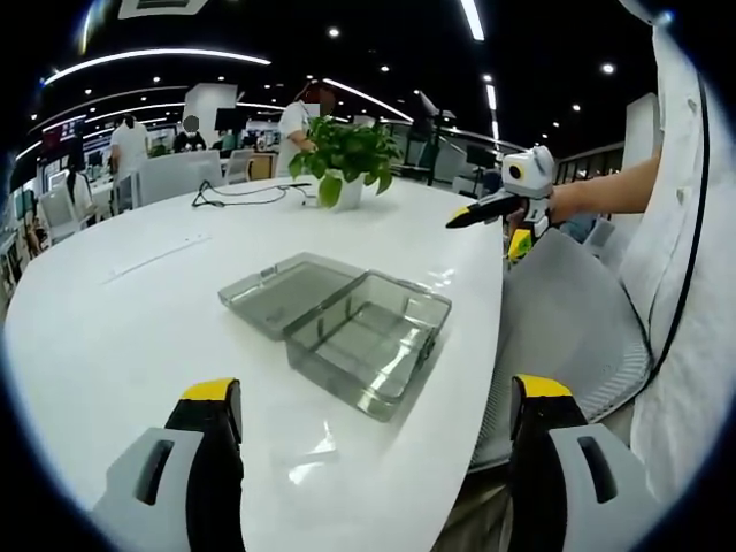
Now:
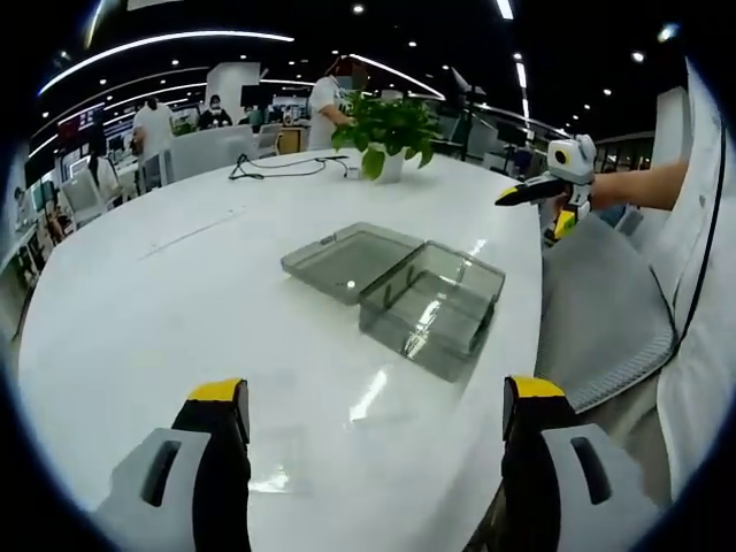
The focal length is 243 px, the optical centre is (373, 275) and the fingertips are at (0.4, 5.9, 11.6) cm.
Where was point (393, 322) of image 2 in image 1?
[320, 361]
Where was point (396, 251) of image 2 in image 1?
[337, 282]
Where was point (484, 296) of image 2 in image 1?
[427, 327]
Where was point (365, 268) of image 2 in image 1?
[300, 301]
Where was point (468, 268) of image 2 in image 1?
[412, 297]
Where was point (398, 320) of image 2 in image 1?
[323, 359]
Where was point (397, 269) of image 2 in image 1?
[331, 302]
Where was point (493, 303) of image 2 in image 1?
[434, 335]
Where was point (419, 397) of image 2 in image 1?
[347, 437]
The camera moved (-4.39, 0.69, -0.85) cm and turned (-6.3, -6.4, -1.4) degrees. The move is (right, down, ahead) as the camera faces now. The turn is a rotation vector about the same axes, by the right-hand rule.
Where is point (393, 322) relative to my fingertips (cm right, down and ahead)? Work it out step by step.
Same point in image 1: (320, 361)
Lens distortion: too large to triangulate
Depth ≈ 20.1 cm
Right of the camera = (x - centre x) * depth / focal length = (393 - 373) * 20.1 / 243 = 1.7 cm
Down from the camera = (y - centre y) * depth / focal length = (322 - 275) * 20.1 / 243 = 3.9 cm
Offset = (right, down, depth) - fingertips = (1.7, 3.9, 20.1) - (0.4, 5.9, 11.6) = (1.3, -2.0, 8.5) cm
Would closing now pinch that exact spot? no
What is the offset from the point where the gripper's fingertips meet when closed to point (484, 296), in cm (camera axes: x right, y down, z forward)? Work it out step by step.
Same point in image 1: (427, 327)
Lens distortion: too large to triangulate
Depth ≈ 29.8 cm
Right of the camera ≈ 14.7 cm
Down from the camera ≈ 2.8 cm
Offset = (right, down, depth) - fingertips = (14.7, 2.8, 29.8) - (0.4, 5.9, 11.6) = (14.3, -3.1, 18.2) cm
Would closing now pinch that exact spot? no
